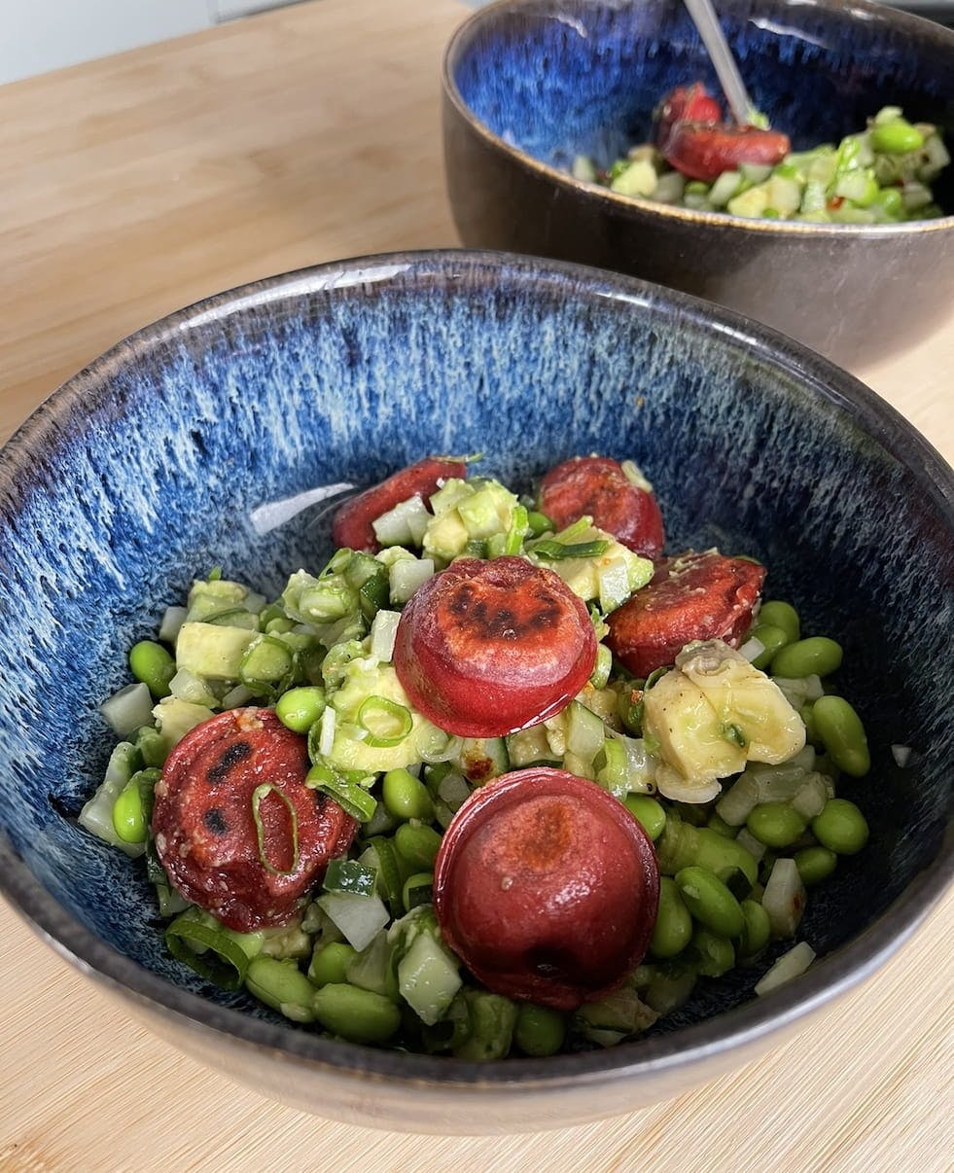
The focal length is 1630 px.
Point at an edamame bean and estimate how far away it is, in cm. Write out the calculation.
Location: (356, 1013)
Edge pixels: (314, 998), (398, 1026)
Span in pixels = sqrt((398 - 314)**2 + (1026 - 998)**2) = 89 px
True span ~ 1.3 cm
Depth = focal length * true span / span in pixels = 1630 * 1.3 / 89 = 23.8 cm
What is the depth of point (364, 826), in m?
0.280
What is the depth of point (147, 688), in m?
0.297
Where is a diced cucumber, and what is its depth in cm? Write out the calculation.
Location: (429, 978)
Edge pixels: (425, 933), (432, 1025)
Span in pixels = sqrt((432 - 425)**2 + (1025 - 933)**2) = 92 px
True span ~ 1.4 cm
Depth = focal length * true span / span in pixels = 1630 * 1.4 / 92 = 24.8 cm
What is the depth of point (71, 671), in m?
0.289
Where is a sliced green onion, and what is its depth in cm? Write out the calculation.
Location: (261, 827)
Edge pixels: (265, 783), (283, 875)
Span in pixels = sqrt((283 - 265)**2 + (875 - 783)**2) = 94 px
True span ~ 1.5 cm
Depth = focal length * true span / span in pixels = 1630 * 1.5 / 94 = 26.0 cm
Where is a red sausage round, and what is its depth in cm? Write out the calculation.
Location: (547, 887)
Edge pixels: (505, 774), (589, 1000)
Span in pixels = sqrt((589 - 505)**2 + (1000 - 774)**2) = 241 px
True span ~ 3.8 cm
Depth = focal length * true span / span in pixels = 1630 * 3.8 / 241 = 25.7 cm
